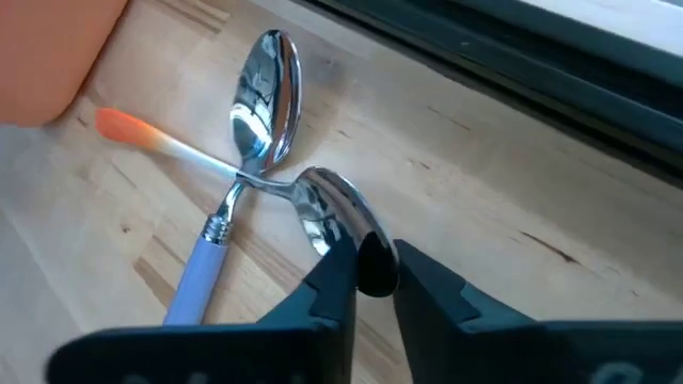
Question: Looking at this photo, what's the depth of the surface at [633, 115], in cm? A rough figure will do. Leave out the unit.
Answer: 8

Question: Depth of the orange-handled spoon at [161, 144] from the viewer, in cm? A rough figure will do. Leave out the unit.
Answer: 16

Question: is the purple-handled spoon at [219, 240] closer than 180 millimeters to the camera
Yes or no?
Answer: yes

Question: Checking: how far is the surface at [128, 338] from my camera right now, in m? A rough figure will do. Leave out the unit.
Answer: 0.03

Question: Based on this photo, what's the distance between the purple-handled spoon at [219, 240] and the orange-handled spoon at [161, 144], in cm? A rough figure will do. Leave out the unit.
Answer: 6

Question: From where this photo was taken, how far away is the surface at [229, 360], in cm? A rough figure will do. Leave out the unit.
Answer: 3

